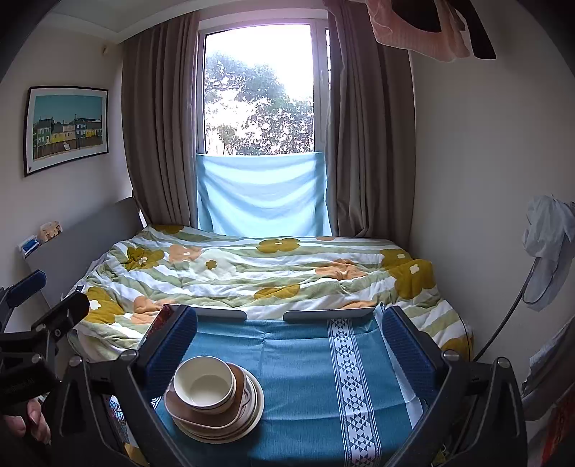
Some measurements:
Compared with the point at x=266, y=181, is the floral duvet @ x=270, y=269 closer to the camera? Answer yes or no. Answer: Yes
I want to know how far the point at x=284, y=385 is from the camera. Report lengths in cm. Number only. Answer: 37.4
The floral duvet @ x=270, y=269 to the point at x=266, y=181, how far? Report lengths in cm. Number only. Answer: 68.3
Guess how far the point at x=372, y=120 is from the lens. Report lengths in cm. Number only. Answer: 106.1
